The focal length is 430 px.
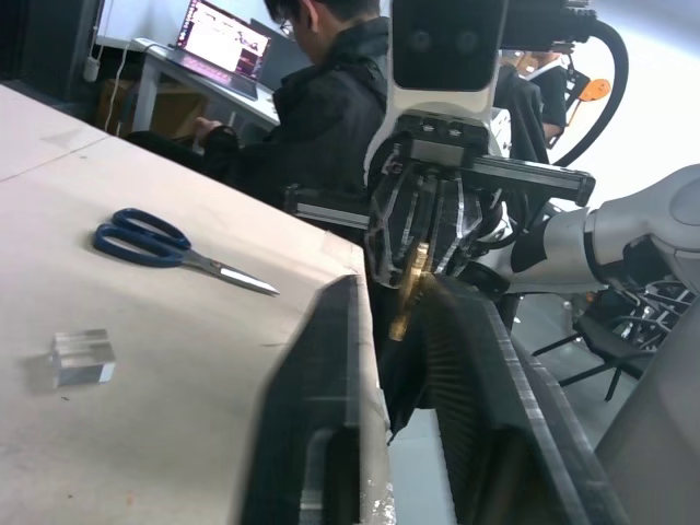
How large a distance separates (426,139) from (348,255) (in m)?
0.486

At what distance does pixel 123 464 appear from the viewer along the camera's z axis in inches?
9.34

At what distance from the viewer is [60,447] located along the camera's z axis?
0.230 metres

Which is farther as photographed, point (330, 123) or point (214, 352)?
point (330, 123)

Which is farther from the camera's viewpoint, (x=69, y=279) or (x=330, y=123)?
(x=330, y=123)

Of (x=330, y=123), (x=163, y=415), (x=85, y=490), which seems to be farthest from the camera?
(x=330, y=123)

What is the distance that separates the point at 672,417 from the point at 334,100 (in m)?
0.736

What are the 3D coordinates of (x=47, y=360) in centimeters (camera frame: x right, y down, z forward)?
(-18.8, 6.1, 26.8)

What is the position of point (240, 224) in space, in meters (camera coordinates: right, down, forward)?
(-0.138, -0.048, 0.548)

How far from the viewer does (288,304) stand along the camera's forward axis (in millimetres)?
447

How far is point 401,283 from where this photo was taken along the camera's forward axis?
0.109 metres

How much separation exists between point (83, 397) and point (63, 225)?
0.197 metres

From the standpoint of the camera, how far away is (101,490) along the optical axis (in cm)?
22.2

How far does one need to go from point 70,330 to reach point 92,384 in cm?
4.9

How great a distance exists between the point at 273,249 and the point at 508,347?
48.2cm

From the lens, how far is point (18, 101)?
1.795 ft

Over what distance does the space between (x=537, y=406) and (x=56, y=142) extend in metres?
0.602

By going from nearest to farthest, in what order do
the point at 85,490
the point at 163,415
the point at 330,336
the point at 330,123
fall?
the point at 330,336 < the point at 85,490 < the point at 163,415 < the point at 330,123

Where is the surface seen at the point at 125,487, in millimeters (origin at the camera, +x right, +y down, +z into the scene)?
(-119, 119, 228)

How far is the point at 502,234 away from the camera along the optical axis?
31.8 centimetres

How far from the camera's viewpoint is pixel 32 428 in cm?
23.2

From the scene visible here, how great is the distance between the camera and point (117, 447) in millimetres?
243

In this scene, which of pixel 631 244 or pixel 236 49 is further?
pixel 236 49
